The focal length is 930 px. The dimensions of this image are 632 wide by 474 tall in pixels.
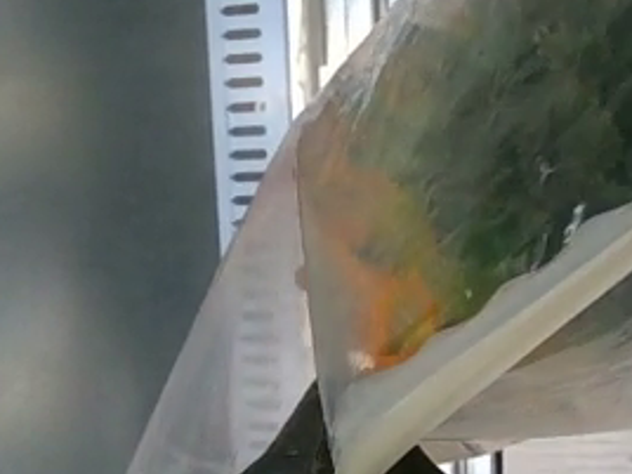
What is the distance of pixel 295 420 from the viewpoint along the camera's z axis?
12.1cm

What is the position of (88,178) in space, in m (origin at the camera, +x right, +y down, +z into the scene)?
(-0.113, -0.029, 0.469)

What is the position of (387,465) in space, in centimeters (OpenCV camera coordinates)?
(0.8, 2.5, 10.2)

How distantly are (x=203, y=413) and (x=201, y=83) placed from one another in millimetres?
161

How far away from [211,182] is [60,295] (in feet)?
0.34

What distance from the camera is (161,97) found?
45.2cm

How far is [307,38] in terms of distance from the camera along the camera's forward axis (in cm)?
42.6

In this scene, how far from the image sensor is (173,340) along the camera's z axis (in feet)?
1.52

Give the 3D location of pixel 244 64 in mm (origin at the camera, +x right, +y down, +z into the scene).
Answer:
(-33, -80, 437)

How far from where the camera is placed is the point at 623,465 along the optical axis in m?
0.40

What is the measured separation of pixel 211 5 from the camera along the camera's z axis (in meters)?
0.44

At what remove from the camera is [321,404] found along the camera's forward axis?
127 millimetres

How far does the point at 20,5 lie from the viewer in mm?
470

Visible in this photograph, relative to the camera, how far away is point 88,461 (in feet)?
1.60
